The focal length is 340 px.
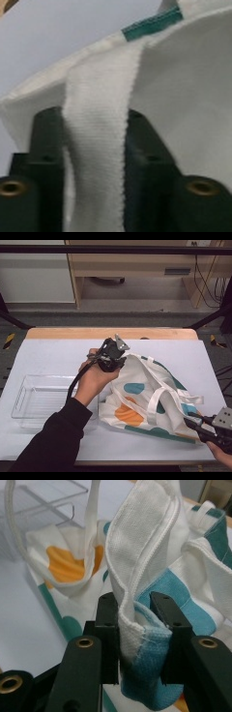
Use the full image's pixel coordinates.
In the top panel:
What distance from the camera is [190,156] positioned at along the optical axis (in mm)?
207

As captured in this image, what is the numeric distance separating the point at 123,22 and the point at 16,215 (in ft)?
0.886

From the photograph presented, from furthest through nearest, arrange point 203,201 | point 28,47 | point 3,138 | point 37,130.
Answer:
point 28,47 → point 3,138 → point 37,130 → point 203,201

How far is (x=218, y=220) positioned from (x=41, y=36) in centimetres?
27.9

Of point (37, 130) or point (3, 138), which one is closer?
point (37, 130)

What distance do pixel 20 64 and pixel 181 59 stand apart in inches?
6.72

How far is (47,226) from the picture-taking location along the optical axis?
3.11 inches

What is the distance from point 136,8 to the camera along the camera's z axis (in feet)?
1.036

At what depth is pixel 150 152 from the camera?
84mm

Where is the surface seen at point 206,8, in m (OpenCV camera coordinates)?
(0.042, -0.052, 0.172)

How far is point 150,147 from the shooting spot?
86 millimetres

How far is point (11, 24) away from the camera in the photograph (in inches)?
12.72

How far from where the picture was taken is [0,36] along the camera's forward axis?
1.038 feet

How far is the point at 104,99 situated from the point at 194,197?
41 millimetres

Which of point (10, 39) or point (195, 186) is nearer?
point (195, 186)

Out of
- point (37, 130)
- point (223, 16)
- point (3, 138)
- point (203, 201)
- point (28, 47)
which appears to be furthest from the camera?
point (28, 47)

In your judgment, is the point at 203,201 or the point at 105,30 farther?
the point at 105,30

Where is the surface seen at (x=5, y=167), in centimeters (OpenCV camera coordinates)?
(-8.6, 4.1, 25.2)

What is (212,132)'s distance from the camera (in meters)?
0.209

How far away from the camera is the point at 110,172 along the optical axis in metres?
0.093

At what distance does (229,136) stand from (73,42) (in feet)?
0.524

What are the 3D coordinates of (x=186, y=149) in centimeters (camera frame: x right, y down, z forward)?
(3.9, 1.9, 20.5)

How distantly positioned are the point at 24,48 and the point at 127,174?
0.248 metres
